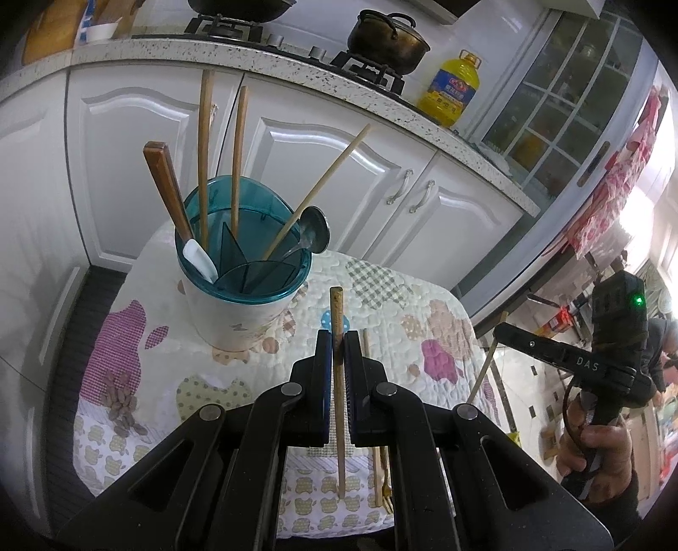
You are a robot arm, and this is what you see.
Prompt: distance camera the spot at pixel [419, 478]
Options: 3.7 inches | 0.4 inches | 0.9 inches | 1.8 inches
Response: 1.8 inches

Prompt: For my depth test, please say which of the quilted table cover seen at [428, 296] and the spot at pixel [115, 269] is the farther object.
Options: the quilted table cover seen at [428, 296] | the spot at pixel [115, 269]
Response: the spot at pixel [115, 269]

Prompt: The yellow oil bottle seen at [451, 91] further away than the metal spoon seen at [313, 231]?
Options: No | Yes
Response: Yes

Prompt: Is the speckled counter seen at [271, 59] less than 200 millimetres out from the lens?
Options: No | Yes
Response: No

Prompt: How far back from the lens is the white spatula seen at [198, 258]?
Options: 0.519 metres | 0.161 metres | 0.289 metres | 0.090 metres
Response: 0.161 metres

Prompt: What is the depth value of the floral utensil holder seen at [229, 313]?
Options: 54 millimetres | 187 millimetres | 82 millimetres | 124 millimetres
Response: 187 millimetres

